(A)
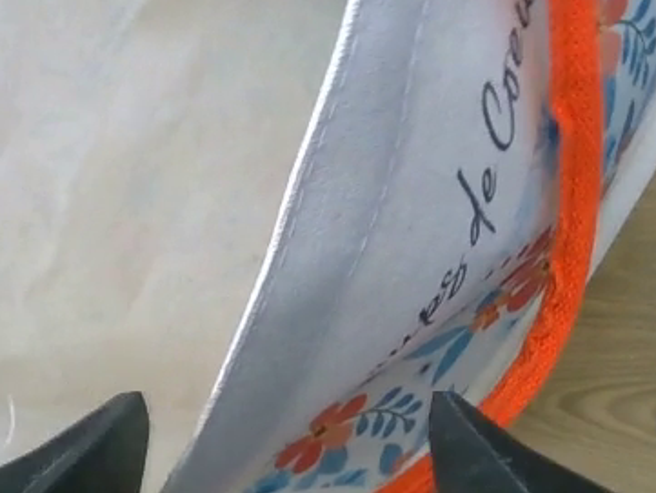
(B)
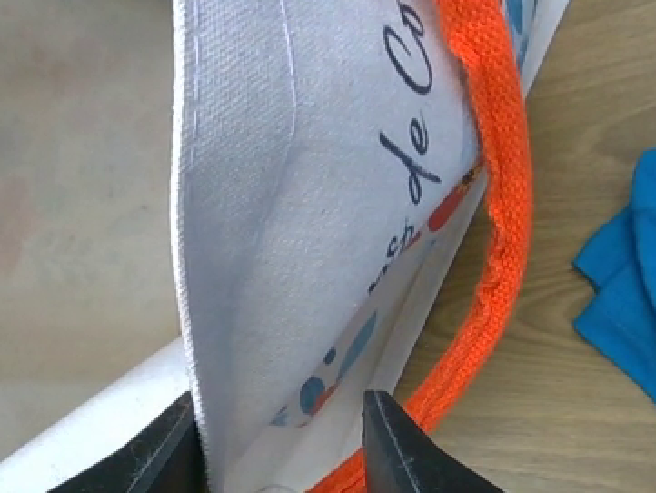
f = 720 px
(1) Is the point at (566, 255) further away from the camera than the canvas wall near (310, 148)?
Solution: Yes.
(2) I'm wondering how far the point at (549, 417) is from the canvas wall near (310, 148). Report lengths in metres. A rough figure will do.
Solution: ~0.21m
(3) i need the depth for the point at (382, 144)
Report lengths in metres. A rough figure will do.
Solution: 0.14m from the camera.
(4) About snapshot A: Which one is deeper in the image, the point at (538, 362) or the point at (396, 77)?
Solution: That's the point at (538, 362).
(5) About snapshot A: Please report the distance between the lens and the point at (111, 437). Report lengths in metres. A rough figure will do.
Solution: Close to 0.12m.
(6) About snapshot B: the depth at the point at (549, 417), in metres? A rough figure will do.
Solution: 0.29m from the camera.
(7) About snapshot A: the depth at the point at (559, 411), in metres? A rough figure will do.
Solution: It's about 0.34m away.
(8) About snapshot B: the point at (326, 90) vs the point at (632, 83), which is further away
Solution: The point at (632, 83) is further.
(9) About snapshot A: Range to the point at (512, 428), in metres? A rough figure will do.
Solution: Its depth is about 0.35m.
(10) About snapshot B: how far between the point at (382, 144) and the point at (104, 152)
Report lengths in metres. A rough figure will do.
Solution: I'd say 0.23m.
